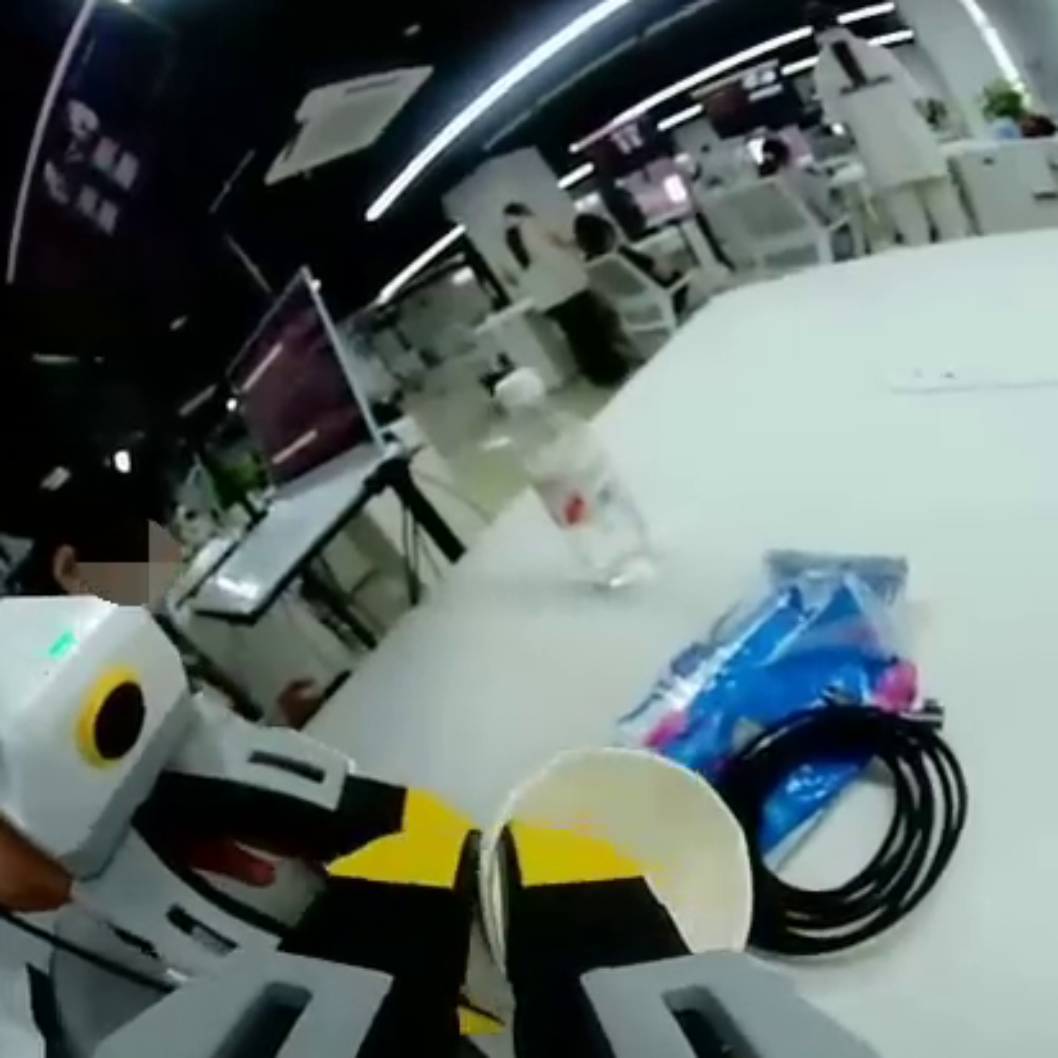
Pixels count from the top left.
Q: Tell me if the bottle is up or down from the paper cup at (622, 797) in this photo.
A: up
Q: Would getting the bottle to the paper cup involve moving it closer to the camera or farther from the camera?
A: closer
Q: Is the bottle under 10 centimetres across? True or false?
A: True
